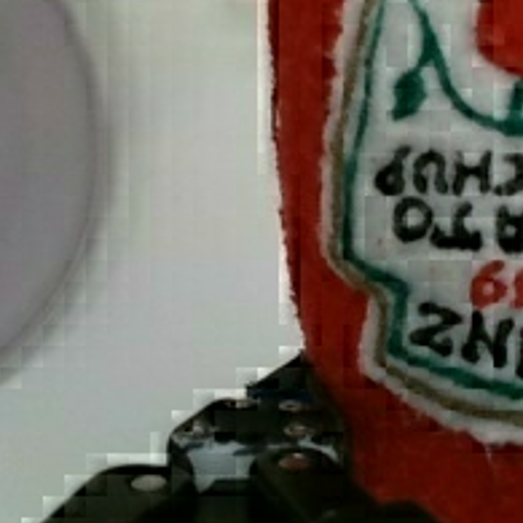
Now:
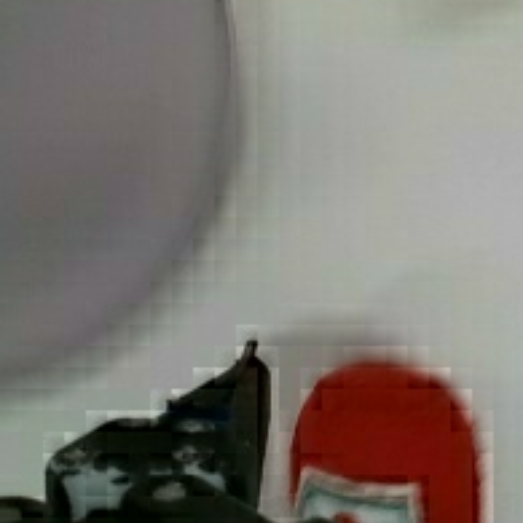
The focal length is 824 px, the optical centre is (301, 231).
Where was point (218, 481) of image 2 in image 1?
on the gripper
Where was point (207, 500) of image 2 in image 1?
on the gripper
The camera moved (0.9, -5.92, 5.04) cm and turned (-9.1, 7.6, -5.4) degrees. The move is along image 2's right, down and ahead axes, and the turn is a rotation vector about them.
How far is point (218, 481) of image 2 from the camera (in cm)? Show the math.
Same point in image 1: it moves with the camera, so can't triangulate
Depth ≈ 10.8 cm
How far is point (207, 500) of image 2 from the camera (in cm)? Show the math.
Same point in image 1: it moves with the camera, so can't triangulate
Depth ≈ 9.9 cm
